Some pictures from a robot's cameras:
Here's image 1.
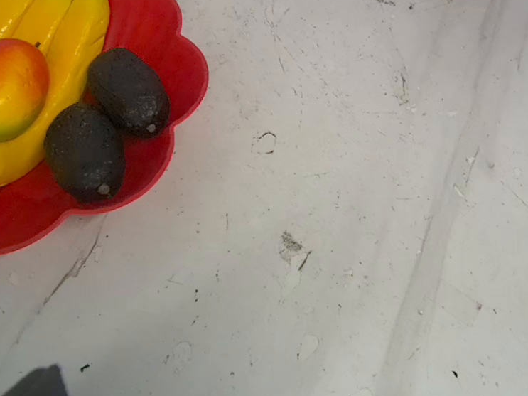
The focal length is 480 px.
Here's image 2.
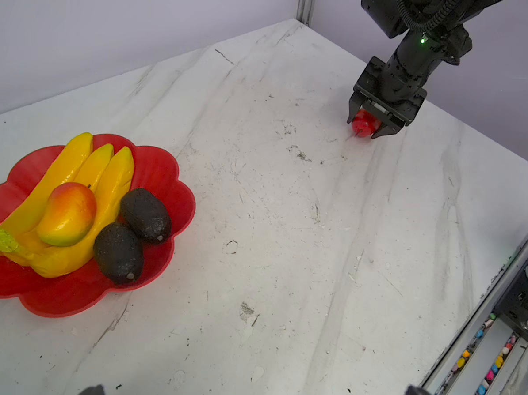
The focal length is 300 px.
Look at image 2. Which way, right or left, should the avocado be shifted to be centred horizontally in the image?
right
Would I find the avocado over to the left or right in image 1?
left
